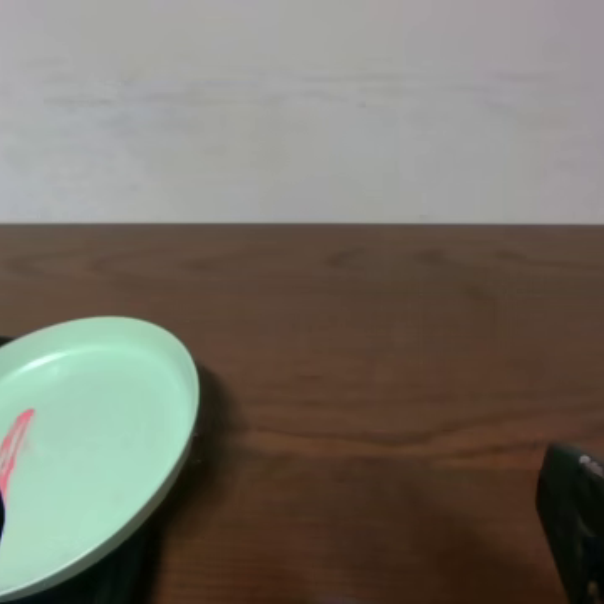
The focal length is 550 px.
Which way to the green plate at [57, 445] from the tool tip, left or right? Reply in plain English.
Relative to my fingers, the green plate at [57, 445] is on my left.
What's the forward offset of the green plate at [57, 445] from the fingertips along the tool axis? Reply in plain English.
Looking down the gripper's axis, the fingertips are behind the green plate at [57, 445] by 17.7 centimeters.
